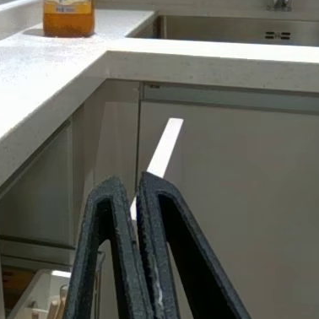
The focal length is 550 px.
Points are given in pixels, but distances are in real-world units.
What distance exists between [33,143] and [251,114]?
38.8 centimetres

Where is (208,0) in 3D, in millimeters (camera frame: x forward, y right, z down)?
(1268, 99, -342)

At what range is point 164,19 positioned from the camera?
1214 millimetres

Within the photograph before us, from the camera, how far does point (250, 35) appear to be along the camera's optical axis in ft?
3.993

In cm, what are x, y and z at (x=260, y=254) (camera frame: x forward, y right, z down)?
(87.3, 15.2, 14.9)

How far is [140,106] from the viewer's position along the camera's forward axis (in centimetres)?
81.1

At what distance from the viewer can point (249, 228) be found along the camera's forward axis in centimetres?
85.9

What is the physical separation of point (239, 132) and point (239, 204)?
0.365ft

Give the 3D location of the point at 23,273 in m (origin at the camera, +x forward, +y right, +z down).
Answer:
(0.710, -0.184, 0.151)

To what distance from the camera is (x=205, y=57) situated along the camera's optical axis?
76.0 centimetres

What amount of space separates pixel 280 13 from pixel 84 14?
1.757ft

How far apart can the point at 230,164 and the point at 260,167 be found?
1.63 inches

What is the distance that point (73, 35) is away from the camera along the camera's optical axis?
33.17 inches

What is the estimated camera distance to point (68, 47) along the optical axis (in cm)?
77.4

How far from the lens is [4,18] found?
81.5 cm

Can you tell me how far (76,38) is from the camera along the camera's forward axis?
84.3 cm

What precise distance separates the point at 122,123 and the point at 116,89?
2.05 inches
